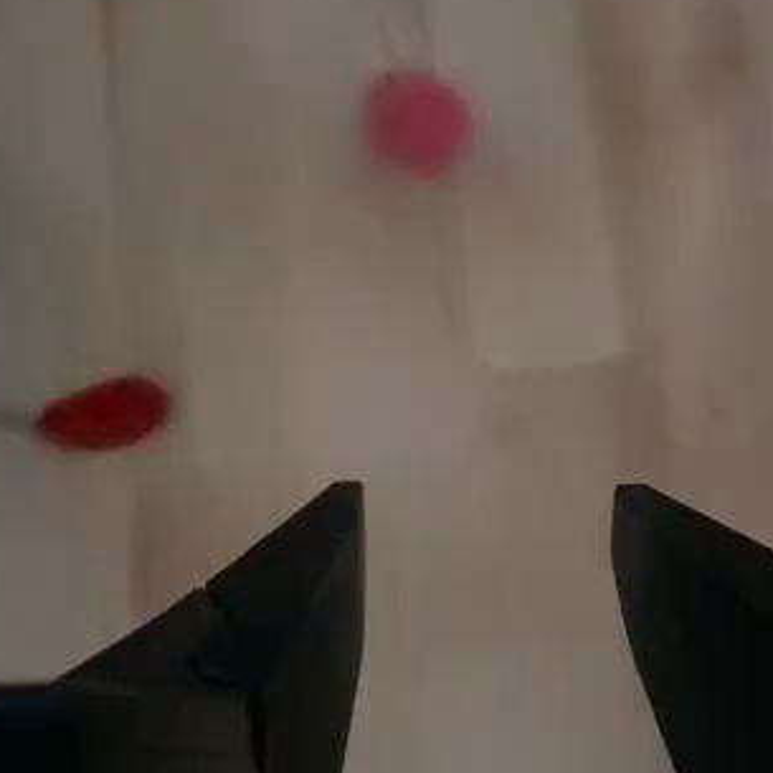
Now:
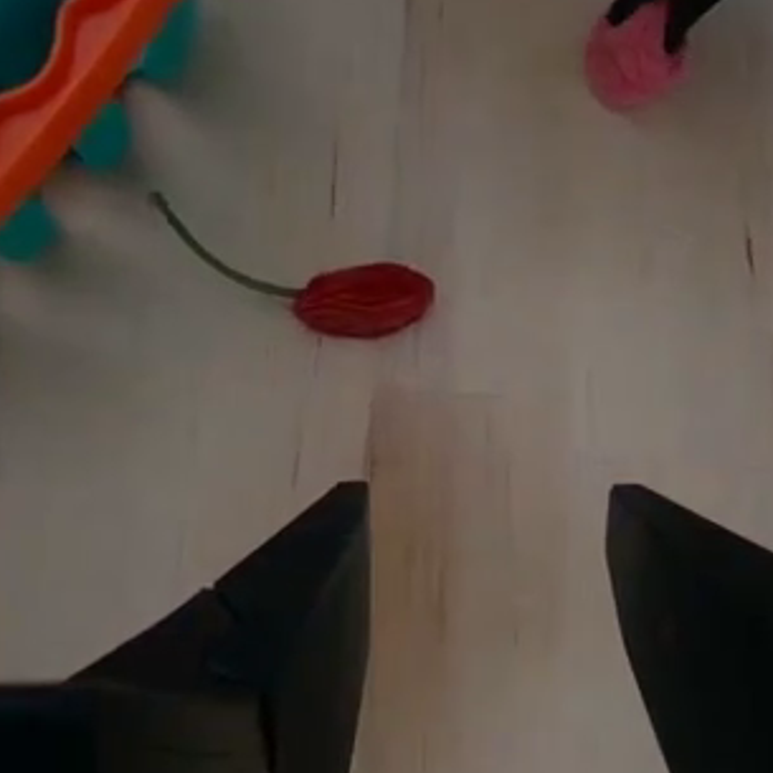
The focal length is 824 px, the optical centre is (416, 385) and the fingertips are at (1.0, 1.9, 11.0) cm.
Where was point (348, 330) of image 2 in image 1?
[100, 442]
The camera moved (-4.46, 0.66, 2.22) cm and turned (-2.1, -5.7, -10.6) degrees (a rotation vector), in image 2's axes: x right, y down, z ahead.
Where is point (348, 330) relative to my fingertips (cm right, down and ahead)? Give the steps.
In image 1: (100, 442)
Lens distortion: small
Without the rotation = (100, 442) rotated by (2.1, 5.7, 10.6) degrees = (188, 361)
Parallax in x = 188 - 348 = -160 px
Pixels from centre = 188 - 416 = -228 px
Depth = (focal length × move right - pixels from centre × move ahead) / parallax = (824 × (-4.46) - (-228) × 2.22) / (-160) = (-3675.04 - (-506.16)) / (-160) = -3168.88 / (-160) = 19.8 cm
Right of the camera = (x - centre x) × depth / focal length = (348 - 416) × 19.8 / 824 = -1.6 cm
Down from the camera = (y - centre y) × depth / focal length = (330 - 385) × 19.8 / 824 = -1.3 cm
From the fingertips = (right, down, depth) - fingertips = (-1.6, -1.3, 19.8) - (1.0, 1.9, 11.0) = (-2.6, -3.2, 8.8) cm
Between the fingers? no
